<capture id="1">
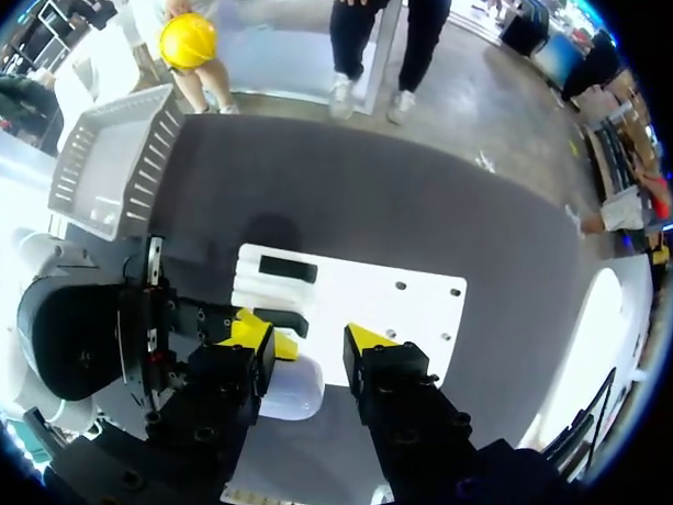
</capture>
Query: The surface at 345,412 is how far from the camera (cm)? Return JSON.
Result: {"result_cm": 25.8}
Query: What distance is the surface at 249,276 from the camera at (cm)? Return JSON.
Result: {"result_cm": 26.2}
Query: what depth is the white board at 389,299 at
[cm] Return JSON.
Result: {"result_cm": 26.6}
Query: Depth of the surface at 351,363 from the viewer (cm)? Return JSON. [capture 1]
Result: {"result_cm": 9.3}
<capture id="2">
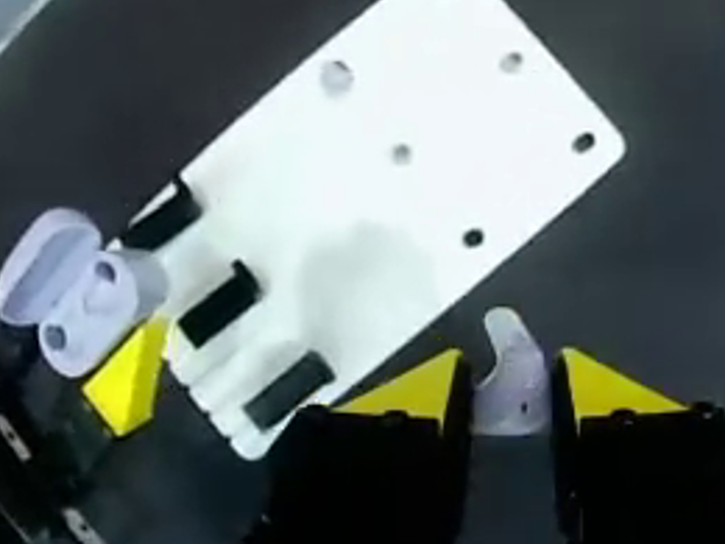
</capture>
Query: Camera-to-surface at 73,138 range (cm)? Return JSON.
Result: {"result_cm": 37.4}
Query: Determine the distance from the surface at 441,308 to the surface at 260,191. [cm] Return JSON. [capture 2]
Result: {"result_cm": 12.2}
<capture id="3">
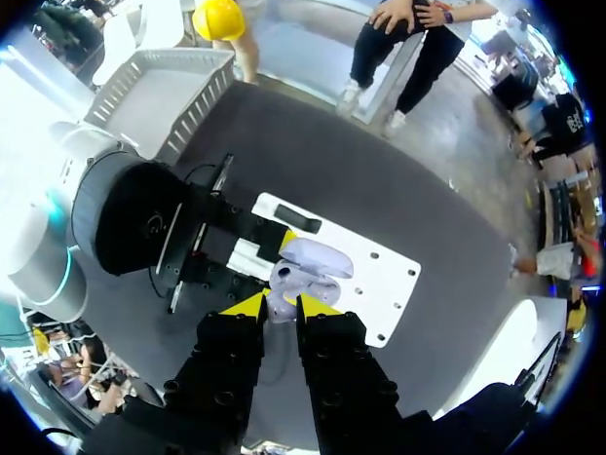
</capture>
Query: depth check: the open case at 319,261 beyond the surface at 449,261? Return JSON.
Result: {"result": false}
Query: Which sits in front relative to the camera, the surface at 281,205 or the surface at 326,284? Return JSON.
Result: {"result": "surface at 326,284"}
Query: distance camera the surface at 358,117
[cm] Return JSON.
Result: {"result_cm": 110.0}
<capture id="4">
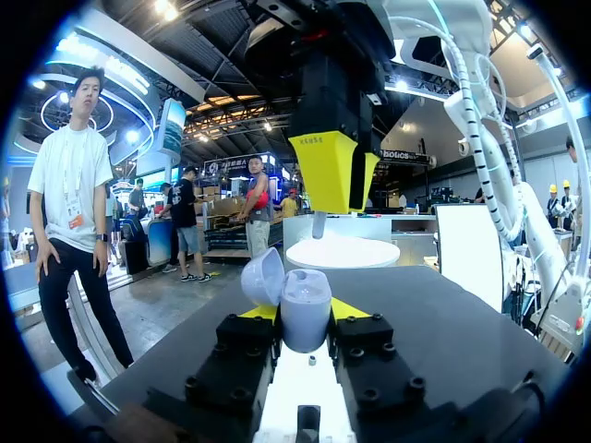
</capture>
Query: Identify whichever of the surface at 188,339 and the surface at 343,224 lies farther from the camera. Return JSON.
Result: {"result": "surface at 343,224"}
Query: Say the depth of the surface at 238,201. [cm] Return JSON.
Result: {"result_cm": 320.5}
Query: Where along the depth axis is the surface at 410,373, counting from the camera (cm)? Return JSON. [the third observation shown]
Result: {"result_cm": 29.1}
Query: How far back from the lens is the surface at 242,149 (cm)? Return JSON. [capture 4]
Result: {"result_cm": 578.0}
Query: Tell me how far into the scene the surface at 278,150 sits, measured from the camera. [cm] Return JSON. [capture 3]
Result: {"result_cm": 31.1}
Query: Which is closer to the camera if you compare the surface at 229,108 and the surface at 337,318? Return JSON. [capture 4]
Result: {"result": "surface at 337,318"}
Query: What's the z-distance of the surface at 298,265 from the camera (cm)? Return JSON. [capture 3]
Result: {"result_cm": 12.7}
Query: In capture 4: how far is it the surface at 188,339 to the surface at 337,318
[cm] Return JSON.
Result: {"result_cm": 30.6}
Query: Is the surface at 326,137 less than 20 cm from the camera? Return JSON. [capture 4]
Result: {"result": true}
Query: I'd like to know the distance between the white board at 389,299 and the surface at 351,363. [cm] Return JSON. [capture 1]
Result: {"result_cm": 18.1}
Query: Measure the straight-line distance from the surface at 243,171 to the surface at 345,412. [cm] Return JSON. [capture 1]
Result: {"result_cm": 34.8}
